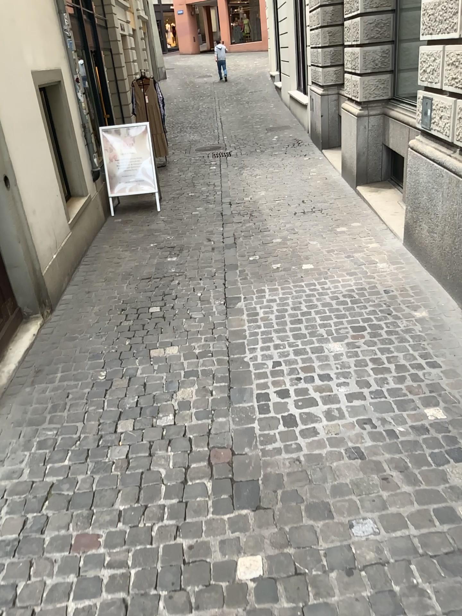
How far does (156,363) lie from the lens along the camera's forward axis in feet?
10.5

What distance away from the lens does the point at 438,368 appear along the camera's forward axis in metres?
2.84

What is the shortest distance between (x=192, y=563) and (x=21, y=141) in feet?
10.6

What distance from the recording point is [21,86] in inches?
155

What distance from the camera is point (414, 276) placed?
4051mm

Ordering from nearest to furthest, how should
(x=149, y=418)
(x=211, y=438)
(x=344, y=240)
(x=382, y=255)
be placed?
(x=211, y=438) < (x=149, y=418) < (x=382, y=255) < (x=344, y=240)

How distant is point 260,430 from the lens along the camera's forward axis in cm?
253

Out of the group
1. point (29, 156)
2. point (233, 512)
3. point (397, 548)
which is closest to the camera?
point (397, 548)

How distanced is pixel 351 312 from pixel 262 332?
0.65m

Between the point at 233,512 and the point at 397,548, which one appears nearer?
the point at 397,548

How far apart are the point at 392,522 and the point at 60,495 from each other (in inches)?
54.4

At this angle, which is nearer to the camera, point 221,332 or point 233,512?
point 233,512

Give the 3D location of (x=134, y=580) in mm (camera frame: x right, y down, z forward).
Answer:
(-339, 993, 1825)

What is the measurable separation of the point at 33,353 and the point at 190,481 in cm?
170

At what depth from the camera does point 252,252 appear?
16.0 feet

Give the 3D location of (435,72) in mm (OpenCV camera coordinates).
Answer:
(1435, -1598, 3574)

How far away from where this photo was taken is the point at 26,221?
366 cm

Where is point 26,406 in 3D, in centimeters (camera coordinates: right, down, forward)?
(-114, 59, 286)

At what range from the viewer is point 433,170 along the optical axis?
3781 millimetres

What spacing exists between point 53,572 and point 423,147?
361 cm

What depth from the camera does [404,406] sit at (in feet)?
8.45

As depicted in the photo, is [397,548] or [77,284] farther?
[77,284]

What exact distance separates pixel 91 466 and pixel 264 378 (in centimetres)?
107
